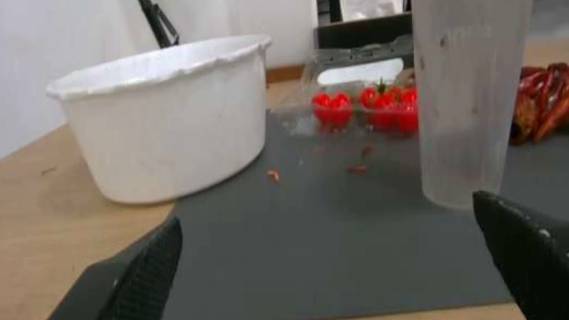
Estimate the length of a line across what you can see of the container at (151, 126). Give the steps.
Actual size ~ 18.7 cm
Edge pixels: (79, 144), (265, 100)
Size in pixels = sqrt((265 - 79)**2 + (144 - 100)**2) = 191 px
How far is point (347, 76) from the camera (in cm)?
53.2
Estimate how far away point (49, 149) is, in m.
0.55
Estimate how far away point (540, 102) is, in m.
0.34
